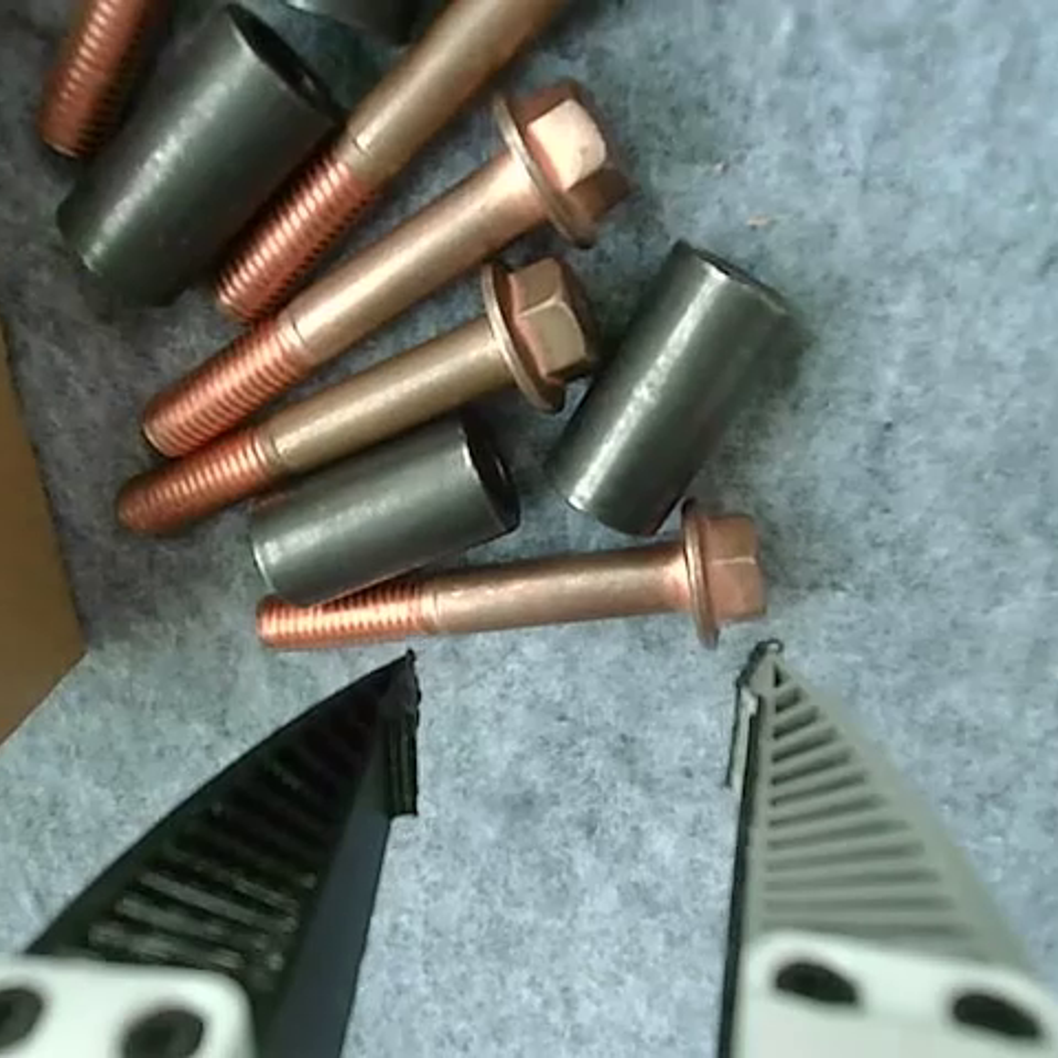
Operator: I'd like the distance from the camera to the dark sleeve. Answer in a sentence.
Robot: It's 132 mm away.
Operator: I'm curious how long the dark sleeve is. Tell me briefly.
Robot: Approximately 37 mm.
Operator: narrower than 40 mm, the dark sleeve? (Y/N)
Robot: Y
